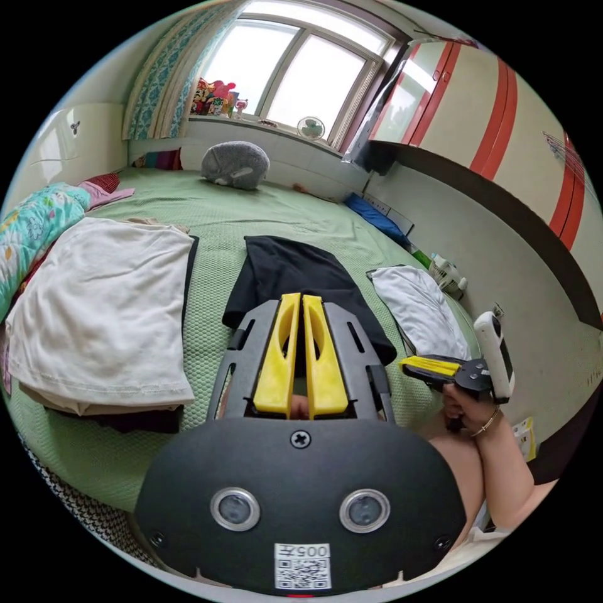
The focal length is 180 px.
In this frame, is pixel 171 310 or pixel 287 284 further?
pixel 287 284

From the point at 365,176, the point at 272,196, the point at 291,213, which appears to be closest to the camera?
the point at 291,213

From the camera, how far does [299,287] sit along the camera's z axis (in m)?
0.462

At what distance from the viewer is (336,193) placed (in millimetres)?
1847

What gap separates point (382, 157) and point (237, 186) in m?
1.483

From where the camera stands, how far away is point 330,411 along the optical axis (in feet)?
0.207

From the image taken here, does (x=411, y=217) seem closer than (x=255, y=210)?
No

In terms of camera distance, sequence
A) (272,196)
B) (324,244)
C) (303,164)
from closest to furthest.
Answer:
1. (324,244)
2. (272,196)
3. (303,164)

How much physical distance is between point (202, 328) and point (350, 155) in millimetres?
1929

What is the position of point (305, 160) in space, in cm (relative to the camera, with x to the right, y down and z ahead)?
(-0.1, -150.3, 147.6)

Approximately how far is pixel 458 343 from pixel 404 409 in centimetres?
43.3

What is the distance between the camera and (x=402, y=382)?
390 millimetres

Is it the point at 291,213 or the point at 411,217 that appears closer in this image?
the point at 291,213

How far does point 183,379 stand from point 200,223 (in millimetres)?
589

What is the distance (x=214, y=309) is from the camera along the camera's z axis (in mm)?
352

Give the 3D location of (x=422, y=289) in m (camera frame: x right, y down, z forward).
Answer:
(0.454, -0.057, 0.594)

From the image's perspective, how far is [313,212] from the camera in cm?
116.1

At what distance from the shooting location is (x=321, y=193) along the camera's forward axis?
1.789m

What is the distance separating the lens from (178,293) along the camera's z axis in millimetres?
270

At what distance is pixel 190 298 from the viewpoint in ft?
1.126

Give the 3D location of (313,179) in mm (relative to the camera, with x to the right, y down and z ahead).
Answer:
(88, -1370, 1653)

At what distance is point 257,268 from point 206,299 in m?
0.144

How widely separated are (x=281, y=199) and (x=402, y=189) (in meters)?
1.398
